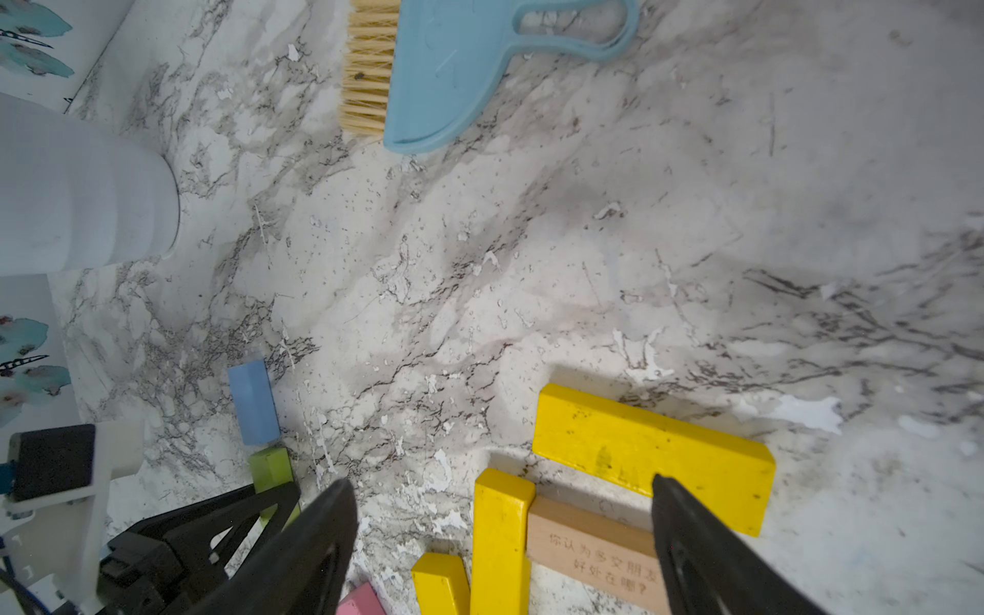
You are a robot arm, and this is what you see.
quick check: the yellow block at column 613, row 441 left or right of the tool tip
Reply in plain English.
Compared with the jaws, the yellow block at column 613, row 441 is off to the right.
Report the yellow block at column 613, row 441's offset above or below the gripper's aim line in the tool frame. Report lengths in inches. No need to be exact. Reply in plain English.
The up/down offset of the yellow block at column 613, row 441 from the tool axis, in gripper coordinates, is 1 in down.
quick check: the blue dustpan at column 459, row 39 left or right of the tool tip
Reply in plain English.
Compared with the jaws, the blue dustpan at column 459, row 39 is off to the left.
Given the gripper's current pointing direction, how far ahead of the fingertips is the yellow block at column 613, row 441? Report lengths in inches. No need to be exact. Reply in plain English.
The approach-axis offset between the TCP and the yellow block at column 613, row 441 is 2 in.
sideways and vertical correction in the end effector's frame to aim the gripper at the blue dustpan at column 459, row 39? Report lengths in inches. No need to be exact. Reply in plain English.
The alignment correction needed for the blue dustpan at column 459, row 39 in the tool frame is 1 in left and 5 in up.
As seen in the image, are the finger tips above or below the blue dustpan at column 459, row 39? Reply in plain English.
The finger tips appear below the blue dustpan at column 459, row 39 in the image.
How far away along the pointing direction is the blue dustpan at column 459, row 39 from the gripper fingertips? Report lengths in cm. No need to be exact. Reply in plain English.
To be level with the blue dustpan at column 459, row 39, the gripper must still advance 14 cm.
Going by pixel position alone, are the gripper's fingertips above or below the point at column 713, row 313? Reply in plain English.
The gripper's fingertips appear below the point at column 713, row 313 in the picture.
